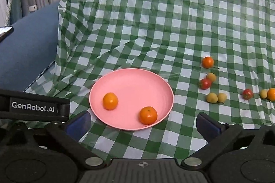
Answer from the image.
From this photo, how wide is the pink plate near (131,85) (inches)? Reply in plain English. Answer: Approximately 7.7 inches.
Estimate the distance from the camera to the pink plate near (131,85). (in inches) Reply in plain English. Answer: Roughly 17.3 inches.
